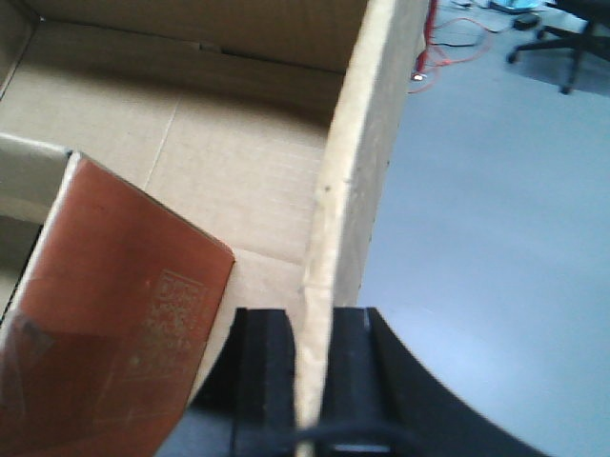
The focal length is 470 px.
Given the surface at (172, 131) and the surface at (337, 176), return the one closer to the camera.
The surface at (337, 176) sits closer.
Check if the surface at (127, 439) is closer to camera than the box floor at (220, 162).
Yes
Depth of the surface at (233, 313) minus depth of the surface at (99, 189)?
The surface at (233, 313) is 92 mm farther back.
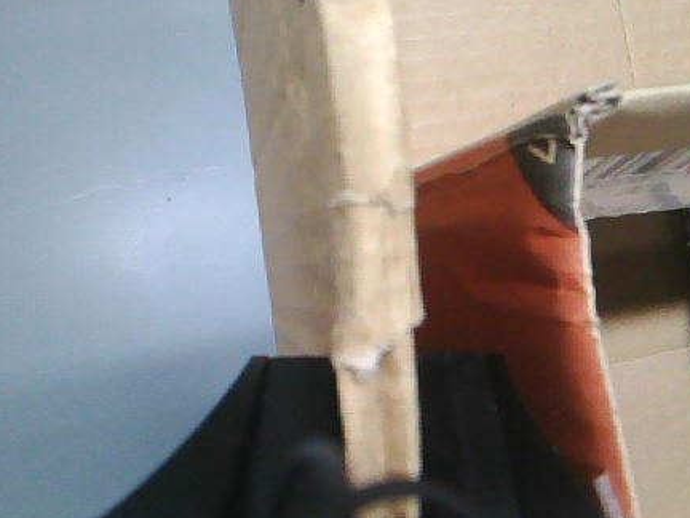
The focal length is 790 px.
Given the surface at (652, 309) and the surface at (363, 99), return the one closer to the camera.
The surface at (363, 99) sits closer.
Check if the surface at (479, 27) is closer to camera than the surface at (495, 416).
No
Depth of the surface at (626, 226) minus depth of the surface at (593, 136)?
The surface at (626, 226) is 150 mm farther back.
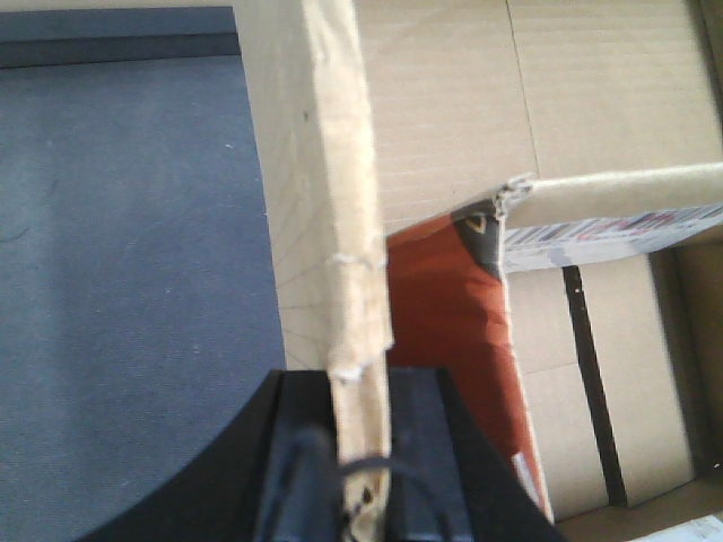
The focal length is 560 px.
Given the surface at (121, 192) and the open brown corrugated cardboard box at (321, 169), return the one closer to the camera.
The open brown corrugated cardboard box at (321, 169) sits closer.
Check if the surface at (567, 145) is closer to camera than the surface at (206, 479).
No
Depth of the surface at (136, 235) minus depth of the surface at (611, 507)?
The surface at (136, 235) is 297 mm farther back.
